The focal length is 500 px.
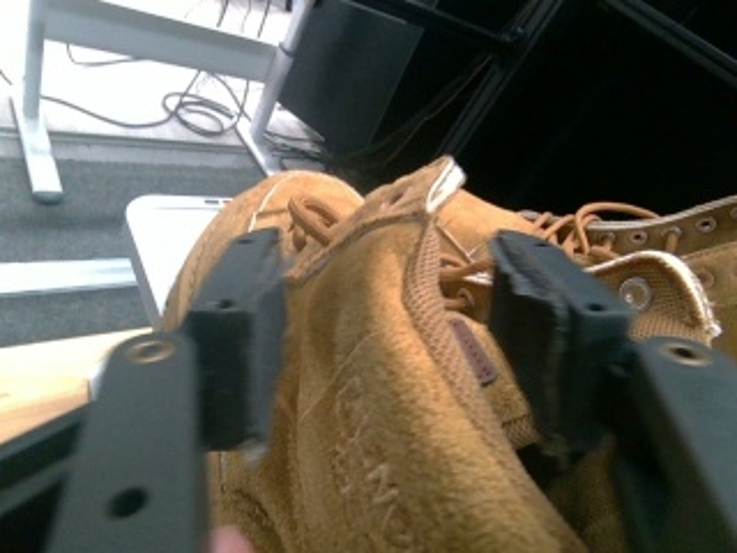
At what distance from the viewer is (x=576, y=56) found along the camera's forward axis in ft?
4.343

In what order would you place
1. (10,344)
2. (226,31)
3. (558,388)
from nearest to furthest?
1. (558,388)
2. (10,344)
3. (226,31)

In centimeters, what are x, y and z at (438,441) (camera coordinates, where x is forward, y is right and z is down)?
(7.7, 1.1, 2.5)

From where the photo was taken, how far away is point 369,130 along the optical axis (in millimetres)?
1771

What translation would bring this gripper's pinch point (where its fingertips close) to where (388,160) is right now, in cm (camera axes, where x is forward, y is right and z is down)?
(169.7, 6.7, -41.5)

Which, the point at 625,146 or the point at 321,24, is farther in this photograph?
the point at 321,24

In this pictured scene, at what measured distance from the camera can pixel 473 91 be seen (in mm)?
1491

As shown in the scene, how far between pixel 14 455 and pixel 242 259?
47 millimetres

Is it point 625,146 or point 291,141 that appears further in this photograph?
point 291,141

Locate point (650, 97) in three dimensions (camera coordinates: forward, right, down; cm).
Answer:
(121.8, 68.2, -43.3)

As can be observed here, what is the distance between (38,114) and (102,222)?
0.417 metres

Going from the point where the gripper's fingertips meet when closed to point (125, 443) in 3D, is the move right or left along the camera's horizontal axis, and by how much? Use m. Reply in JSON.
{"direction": "left", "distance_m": 0.030}

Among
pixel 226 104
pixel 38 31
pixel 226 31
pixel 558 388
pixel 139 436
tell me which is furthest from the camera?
pixel 226 104

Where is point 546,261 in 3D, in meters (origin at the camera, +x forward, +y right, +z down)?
(0.096, 0.034, -0.003)

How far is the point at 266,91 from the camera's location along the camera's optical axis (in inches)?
71.49

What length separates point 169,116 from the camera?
1810 mm

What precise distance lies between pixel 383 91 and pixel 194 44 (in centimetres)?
62.5

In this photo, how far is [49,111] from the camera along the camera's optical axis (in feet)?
4.985

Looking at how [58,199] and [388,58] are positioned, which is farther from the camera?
[388,58]

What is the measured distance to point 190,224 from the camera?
0.284m

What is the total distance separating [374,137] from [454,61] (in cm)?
37.7

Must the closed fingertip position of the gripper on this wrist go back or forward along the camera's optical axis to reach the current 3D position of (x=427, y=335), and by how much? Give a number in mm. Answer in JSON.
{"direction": "back", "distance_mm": 20}

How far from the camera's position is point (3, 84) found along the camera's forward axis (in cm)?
149.0

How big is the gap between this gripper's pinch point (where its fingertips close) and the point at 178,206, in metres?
0.219

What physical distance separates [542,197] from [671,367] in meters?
1.504

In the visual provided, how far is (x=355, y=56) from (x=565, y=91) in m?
0.715

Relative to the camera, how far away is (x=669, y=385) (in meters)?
0.067
